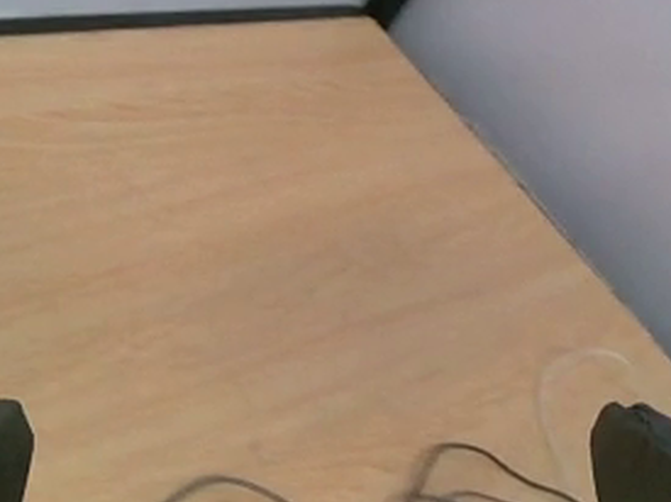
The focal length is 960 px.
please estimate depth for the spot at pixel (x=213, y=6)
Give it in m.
Roughly 0.821 m.

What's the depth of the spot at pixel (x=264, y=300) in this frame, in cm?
Roughly 59.1 cm.

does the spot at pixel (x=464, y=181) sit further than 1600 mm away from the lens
No.

